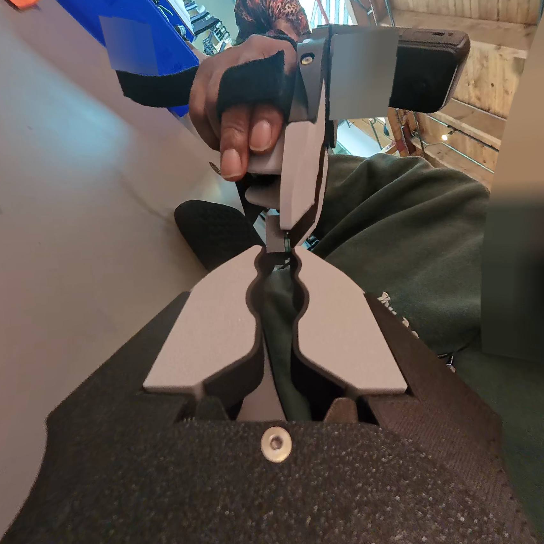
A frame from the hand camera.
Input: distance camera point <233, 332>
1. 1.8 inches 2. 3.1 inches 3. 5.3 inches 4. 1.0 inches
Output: 2
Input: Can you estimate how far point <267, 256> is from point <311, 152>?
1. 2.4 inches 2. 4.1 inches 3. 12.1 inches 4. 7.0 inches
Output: 1
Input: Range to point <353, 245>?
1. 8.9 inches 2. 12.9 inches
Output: 2
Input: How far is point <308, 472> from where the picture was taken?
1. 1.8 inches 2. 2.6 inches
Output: 1
